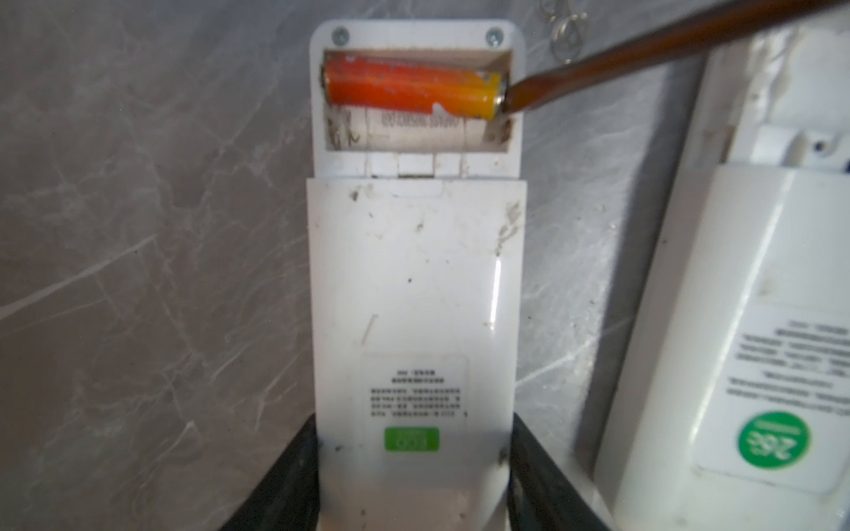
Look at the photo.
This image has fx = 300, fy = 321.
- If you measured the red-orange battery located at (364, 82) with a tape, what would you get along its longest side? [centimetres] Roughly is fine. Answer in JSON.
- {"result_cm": 4}
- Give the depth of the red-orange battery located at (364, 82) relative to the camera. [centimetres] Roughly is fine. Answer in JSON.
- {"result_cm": 7}
